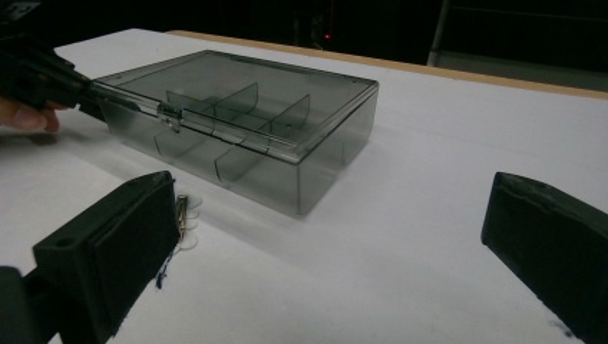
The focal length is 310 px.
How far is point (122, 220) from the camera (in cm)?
6.5
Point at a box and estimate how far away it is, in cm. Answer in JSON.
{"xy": [271, 146], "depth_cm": 17.3}
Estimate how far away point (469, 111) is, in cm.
31.0
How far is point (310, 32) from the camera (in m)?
1.68
